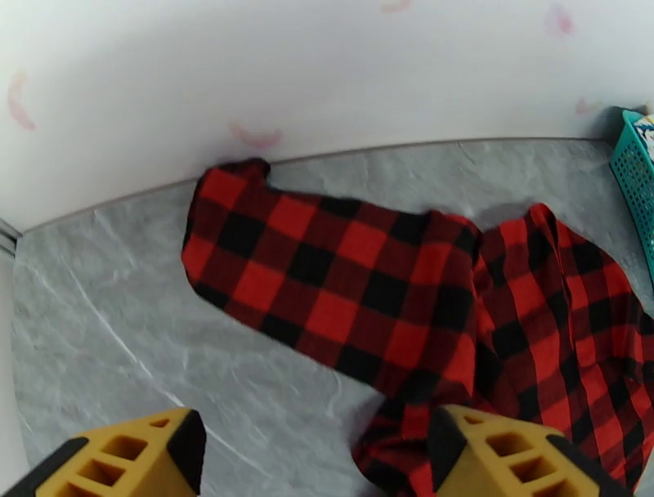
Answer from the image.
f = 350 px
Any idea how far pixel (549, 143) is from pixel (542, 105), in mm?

approx. 83 millimeters

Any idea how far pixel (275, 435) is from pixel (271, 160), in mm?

approx. 283 millimeters

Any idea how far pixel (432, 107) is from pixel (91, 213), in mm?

approx. 418 millimeters

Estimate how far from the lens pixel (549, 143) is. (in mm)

approx. 403 millimeters

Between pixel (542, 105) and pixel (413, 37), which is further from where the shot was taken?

pixel (542, 105)

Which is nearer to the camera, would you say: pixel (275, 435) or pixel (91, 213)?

pixel (275, 435)

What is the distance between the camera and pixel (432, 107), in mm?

approx. 339 millimeters

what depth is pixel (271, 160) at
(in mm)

approx. 371 millimeters

